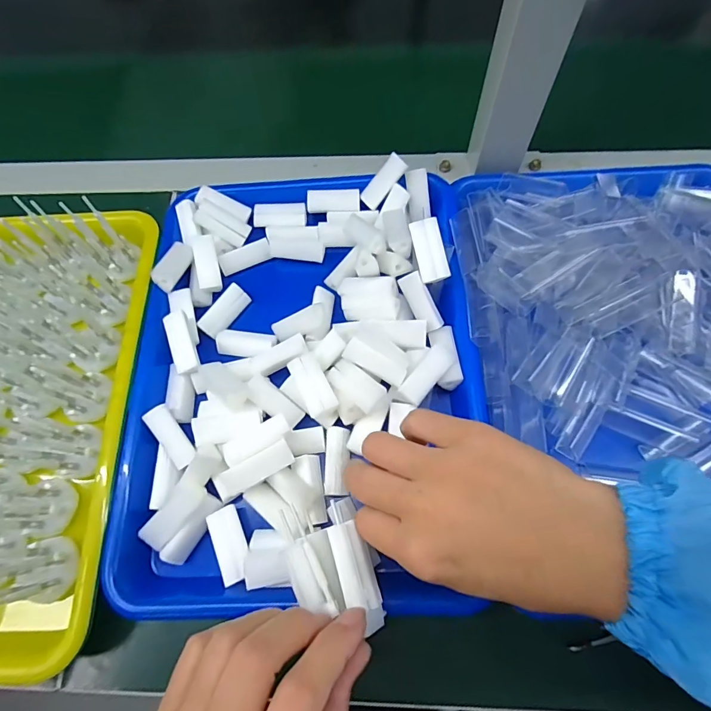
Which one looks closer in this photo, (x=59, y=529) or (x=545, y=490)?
(x=545, y=490)

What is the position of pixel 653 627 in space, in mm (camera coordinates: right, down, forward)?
(112, 102, 159)

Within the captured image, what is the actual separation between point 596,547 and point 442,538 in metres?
0.064

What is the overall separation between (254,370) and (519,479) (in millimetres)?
194

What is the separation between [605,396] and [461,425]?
14.5cm

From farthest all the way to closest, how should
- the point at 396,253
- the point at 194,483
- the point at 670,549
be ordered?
1. the point at 396,253
2. the point at 194,483
3. the point at 670,549

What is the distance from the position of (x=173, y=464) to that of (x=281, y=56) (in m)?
1.519

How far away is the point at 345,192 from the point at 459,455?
25.5 centimetres

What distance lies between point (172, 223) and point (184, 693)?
0.327 m

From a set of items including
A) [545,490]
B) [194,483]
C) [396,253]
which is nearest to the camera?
[545,490]

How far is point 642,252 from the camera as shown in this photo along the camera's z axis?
0.290 metres

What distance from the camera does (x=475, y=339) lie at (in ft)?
1.025

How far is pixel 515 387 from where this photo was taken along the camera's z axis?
0.994 ft

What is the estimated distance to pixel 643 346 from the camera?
0.298m

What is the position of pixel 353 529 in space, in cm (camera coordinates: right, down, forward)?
(-0.1, 9.8, 23.6)

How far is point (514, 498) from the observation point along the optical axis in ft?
0.636

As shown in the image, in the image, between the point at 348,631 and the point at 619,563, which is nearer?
the point at 619,563

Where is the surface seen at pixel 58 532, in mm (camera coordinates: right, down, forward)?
(-201, 120, 286)

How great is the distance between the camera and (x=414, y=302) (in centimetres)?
31.8

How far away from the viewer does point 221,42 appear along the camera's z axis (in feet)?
4.592

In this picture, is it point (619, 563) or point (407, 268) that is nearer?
point (619, 563)

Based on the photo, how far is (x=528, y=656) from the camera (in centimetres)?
28.7

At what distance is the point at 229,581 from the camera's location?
0.264 metres
